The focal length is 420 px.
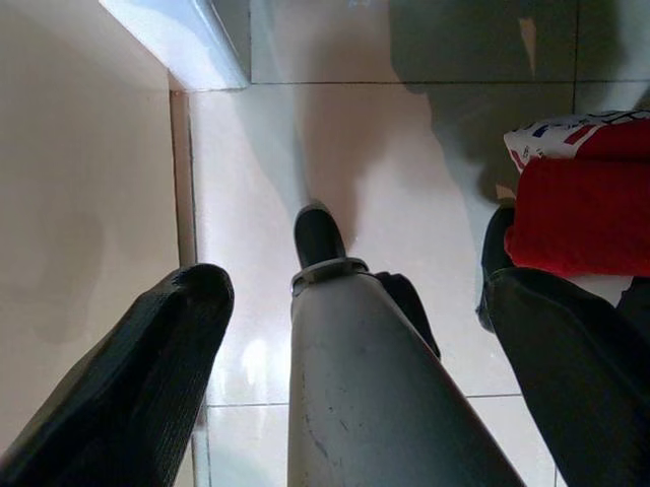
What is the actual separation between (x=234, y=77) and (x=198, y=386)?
507mm

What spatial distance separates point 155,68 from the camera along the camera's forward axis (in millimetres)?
477

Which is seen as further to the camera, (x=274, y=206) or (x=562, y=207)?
(x=274, y=206)

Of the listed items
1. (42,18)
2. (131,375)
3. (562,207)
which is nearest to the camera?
(131,375)

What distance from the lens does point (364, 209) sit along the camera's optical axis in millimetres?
610

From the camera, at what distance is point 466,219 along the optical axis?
61.6 centimetres

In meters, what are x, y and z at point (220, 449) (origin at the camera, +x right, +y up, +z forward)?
(-0.178, -0.340, 0.662)

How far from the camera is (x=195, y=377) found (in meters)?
0.08

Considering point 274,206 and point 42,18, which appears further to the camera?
point 274,206

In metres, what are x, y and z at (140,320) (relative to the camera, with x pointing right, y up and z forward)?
(-0.033, -0.014, 0.070)

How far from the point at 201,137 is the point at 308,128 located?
15.4cm

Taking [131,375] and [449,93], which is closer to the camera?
[131,375]

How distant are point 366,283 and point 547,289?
0.17 m

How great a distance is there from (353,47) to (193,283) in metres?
0.57

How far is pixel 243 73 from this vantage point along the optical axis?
1.720ft

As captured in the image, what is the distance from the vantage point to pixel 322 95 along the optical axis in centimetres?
58.3

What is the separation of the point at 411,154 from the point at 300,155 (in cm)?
16.3

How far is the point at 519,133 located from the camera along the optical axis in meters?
0.44

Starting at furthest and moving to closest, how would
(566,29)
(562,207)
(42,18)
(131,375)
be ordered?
(566,29)
(562,207)
(42,18)
(131,375)

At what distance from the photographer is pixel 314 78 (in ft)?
1.90

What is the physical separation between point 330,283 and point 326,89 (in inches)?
15.89

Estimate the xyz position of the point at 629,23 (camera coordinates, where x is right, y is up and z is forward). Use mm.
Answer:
(430, 314, 585)

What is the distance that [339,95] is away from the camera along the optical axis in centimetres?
58.4
